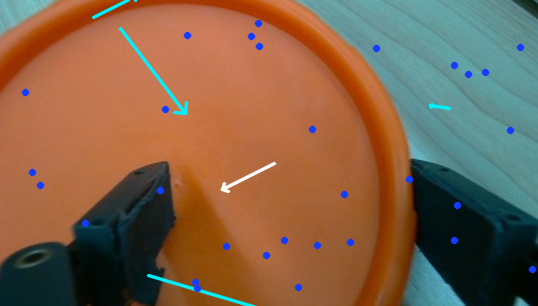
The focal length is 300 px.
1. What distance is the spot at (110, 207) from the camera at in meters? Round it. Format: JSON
{"estimate_m": 0.06}
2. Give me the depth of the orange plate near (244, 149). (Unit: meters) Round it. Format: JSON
{"estimate_m": 0.10}
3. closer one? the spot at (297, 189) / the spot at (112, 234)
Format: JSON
{"estimate": "spot at (112, 234)"}
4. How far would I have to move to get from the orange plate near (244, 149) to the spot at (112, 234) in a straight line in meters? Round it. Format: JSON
{"estimate_m": 0.05}
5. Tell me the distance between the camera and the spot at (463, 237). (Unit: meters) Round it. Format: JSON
{"estimate_m": 0.07}
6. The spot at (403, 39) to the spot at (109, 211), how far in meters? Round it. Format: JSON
{"estimate_m": 0.13}
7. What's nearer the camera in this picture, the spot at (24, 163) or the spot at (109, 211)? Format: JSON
{"estimate": "spot at (109, 211)"}
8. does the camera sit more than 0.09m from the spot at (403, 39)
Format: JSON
{"estimate": true}
